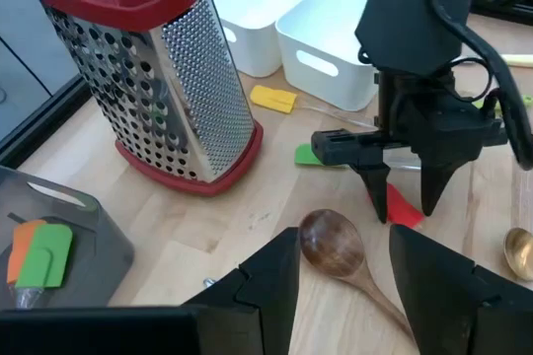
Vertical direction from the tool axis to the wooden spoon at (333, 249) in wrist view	down
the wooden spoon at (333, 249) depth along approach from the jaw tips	0.161 m
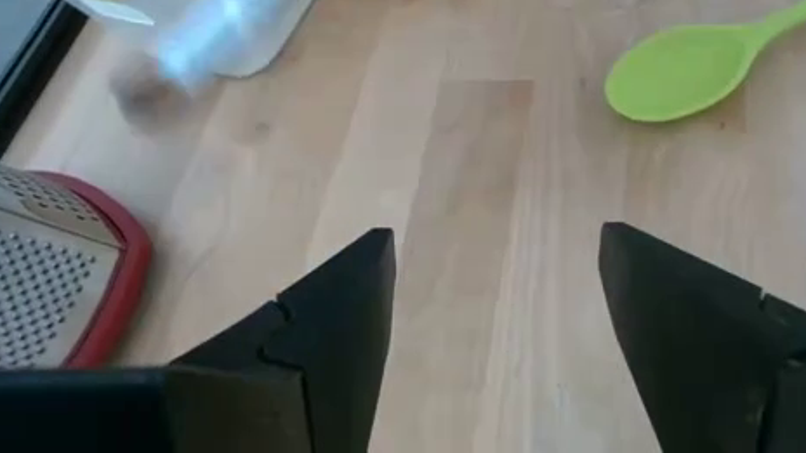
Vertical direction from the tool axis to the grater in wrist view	down
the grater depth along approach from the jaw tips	0.098 m
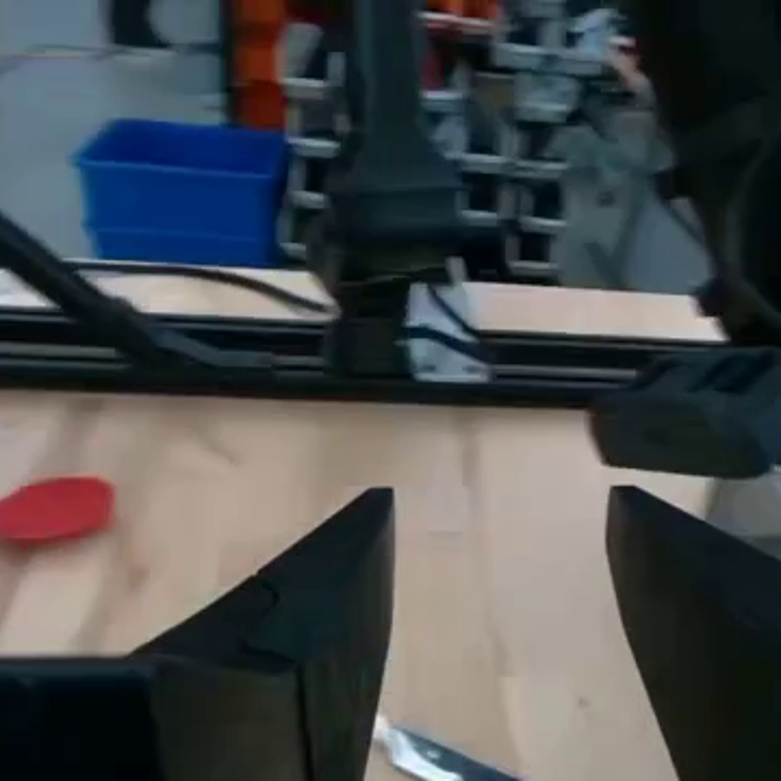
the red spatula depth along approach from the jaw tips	0.225 m
